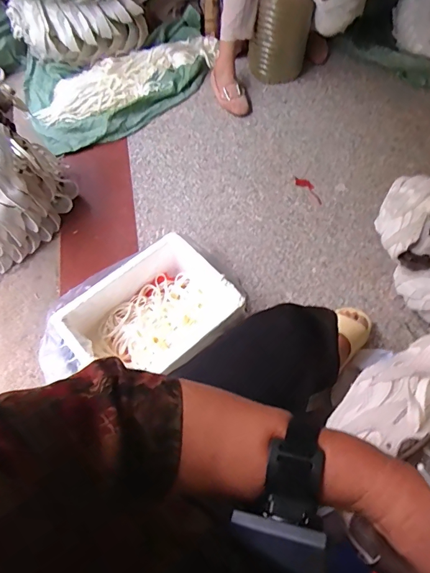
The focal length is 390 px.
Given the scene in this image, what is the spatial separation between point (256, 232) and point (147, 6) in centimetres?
89.8

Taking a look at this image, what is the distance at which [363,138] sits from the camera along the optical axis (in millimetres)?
1282

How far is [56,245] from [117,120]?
483 mm

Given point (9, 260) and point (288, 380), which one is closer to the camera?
point (288, 380)

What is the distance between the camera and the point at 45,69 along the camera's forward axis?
4.845ft

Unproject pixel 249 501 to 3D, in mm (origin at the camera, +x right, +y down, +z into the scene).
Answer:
(24, 152, 276)

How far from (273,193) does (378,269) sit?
379 mm

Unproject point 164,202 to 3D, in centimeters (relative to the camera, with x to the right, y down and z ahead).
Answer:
(-15.2, -25.3, 118.7)

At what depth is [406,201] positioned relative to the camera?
36.69 inches

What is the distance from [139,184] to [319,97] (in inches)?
27.51

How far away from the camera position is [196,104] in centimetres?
136.7

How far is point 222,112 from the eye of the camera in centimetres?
133.8

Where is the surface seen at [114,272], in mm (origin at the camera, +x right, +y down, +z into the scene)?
(-227, -31, 883)

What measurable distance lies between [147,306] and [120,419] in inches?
27.33

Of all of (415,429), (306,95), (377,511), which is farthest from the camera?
(306,95)

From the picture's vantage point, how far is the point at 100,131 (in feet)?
4.242

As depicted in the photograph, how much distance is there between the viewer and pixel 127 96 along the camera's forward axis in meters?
1.345

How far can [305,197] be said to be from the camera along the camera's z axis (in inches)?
46.60

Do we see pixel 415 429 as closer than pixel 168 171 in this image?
Yes

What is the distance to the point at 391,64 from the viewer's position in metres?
1.408

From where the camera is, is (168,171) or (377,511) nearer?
(377,511)

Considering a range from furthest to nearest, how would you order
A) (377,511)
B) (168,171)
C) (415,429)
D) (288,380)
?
(168,171)
(288,380)
(415,429)
(377,511)

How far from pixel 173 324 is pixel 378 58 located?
124.5 centimetres
